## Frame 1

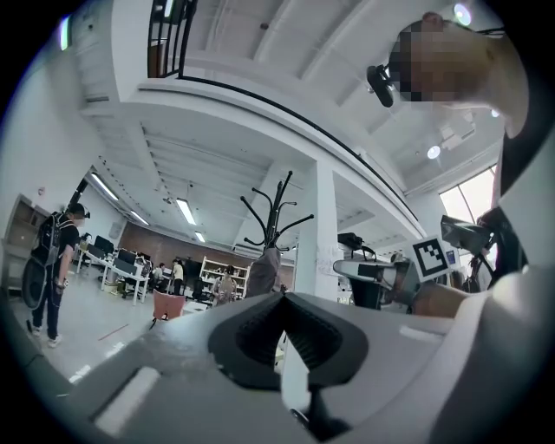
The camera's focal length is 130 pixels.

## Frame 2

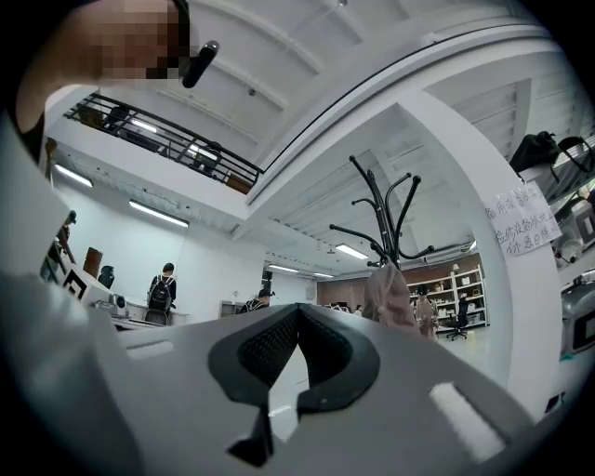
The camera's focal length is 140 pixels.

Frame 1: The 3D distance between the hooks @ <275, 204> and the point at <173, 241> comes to 4.97 m.
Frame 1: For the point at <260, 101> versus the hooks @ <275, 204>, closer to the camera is the hooks @ <275, 204>.
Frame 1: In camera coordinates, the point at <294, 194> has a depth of 2.10 m.
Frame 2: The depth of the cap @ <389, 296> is 0.28 m.
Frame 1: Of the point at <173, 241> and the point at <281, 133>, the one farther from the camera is the point at <173, 241>.
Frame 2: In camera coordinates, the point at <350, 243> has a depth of 3.25 m.
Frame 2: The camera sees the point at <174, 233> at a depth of 2.32 m.
